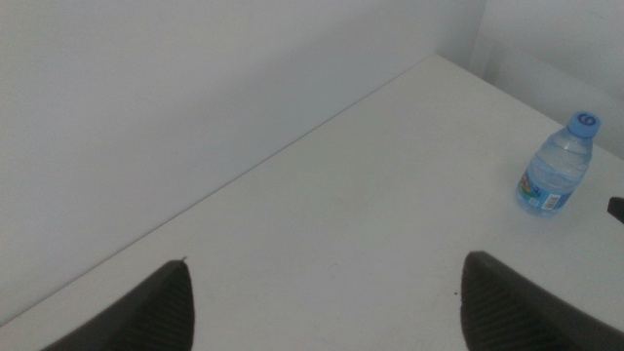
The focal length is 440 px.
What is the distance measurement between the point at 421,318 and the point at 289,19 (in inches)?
16.20

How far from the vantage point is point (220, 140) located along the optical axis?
0.62 m

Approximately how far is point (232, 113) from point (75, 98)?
0.674 ft

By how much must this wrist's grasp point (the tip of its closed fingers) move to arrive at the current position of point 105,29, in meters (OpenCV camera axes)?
(-0.200, -0.171, 0.304)

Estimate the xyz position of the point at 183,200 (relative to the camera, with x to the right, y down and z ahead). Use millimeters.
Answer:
(-188, 36, 651)

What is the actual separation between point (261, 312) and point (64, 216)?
264mm

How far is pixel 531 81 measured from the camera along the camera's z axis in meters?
0.89

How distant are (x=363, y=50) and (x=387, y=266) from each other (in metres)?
0.35

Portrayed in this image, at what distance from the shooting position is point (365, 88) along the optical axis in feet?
2.58

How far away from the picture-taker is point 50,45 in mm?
398

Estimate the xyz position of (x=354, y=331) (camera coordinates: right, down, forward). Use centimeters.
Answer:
(5.2, 19.1, 54.1)

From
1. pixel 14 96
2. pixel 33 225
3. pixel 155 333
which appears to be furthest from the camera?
pixel 33 225

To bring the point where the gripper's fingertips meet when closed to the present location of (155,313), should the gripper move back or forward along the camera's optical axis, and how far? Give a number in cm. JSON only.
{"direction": "back", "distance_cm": 2.4}

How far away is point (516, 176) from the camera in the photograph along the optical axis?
2.171 ft

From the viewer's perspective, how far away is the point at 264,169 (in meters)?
0.72

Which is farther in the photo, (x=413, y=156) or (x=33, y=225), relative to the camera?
(x=413, y=156)

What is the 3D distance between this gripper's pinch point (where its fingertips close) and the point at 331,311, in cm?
46.4

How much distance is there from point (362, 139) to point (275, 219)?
0.21 m

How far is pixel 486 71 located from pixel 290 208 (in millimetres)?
578

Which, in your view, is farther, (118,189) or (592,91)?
(592,91)

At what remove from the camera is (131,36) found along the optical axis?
0.44 m

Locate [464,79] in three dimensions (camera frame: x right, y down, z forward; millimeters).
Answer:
(279, -176, 810)

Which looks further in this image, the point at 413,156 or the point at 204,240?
the point at 413,156

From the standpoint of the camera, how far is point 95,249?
23.30 inches

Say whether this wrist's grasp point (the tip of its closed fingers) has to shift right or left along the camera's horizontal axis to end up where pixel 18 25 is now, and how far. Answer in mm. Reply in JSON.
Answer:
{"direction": "left", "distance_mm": 251}

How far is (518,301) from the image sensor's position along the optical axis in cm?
8.9

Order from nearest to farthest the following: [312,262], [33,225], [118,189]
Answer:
[33,225] < [118,189] < [312,262]
